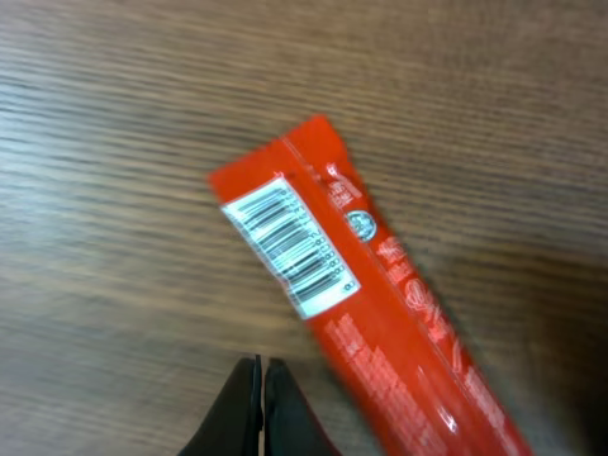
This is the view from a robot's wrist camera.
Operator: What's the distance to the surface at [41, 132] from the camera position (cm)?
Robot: 10.2
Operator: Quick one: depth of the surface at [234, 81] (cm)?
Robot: 10.7
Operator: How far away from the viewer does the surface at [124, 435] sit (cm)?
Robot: 10.1
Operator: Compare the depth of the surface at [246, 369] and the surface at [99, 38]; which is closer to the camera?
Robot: surface at [246, 369]
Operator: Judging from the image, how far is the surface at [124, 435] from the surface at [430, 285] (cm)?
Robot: 8.7
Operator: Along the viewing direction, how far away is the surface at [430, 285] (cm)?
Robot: 10.8
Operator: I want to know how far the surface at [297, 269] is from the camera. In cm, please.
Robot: 9.9
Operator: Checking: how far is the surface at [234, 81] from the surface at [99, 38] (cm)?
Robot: 3.9
